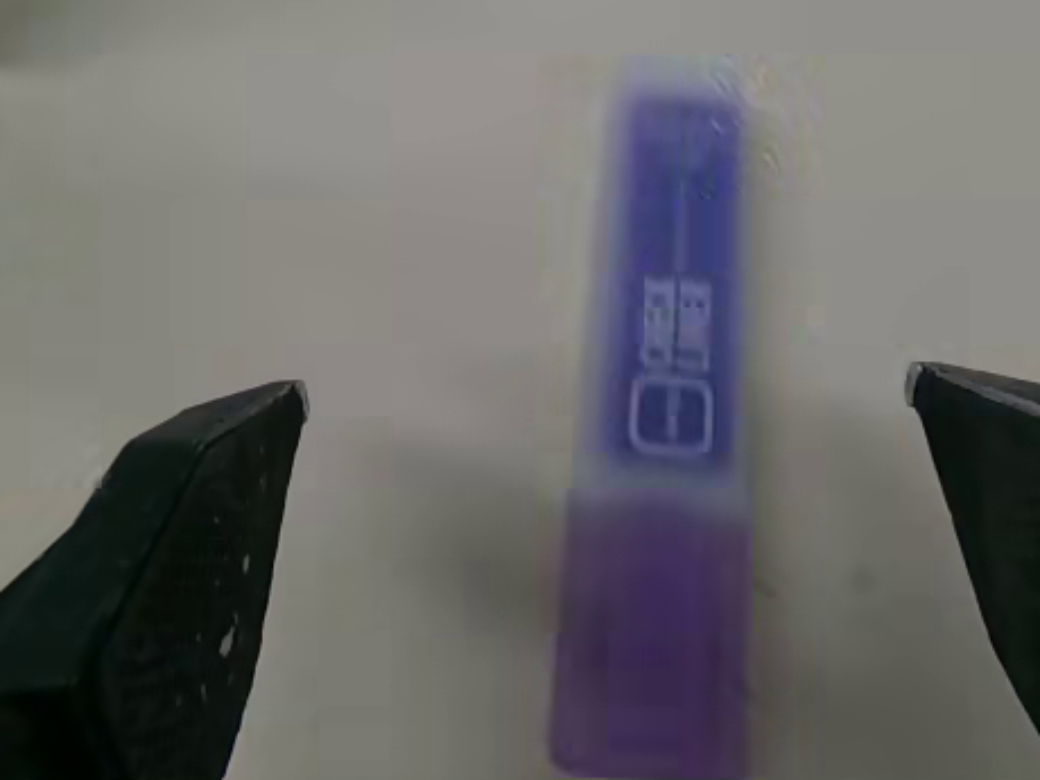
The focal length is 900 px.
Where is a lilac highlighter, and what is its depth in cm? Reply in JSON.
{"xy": [670, 536], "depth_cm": 12.6}
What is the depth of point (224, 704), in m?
0.075
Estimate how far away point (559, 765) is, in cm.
11.4
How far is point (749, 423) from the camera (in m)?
0.134
